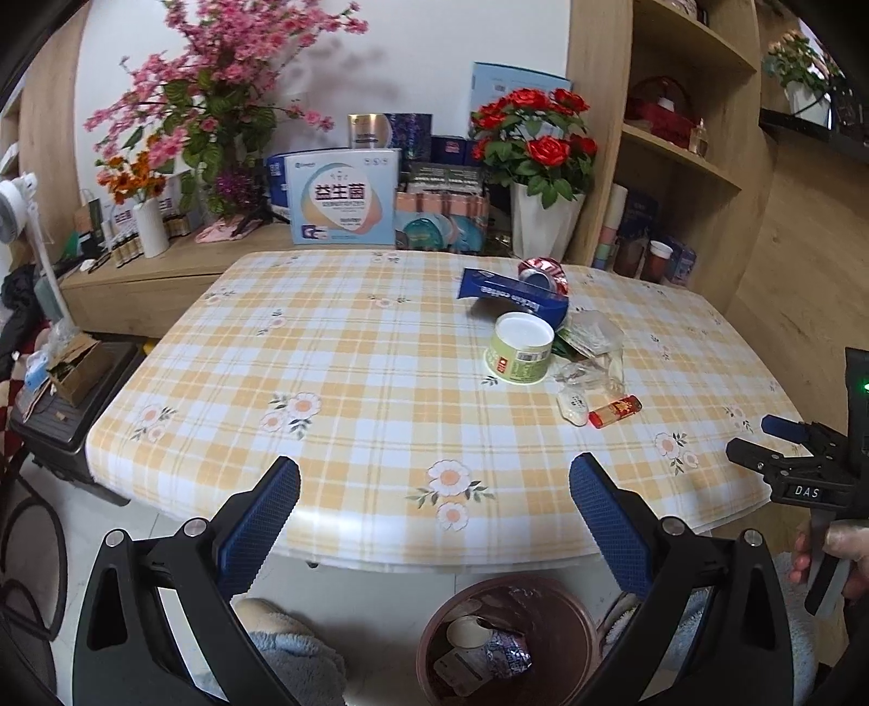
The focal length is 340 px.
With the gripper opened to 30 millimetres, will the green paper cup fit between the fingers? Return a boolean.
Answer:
false
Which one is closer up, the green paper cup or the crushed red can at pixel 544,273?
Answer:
Going with the green paper cup.
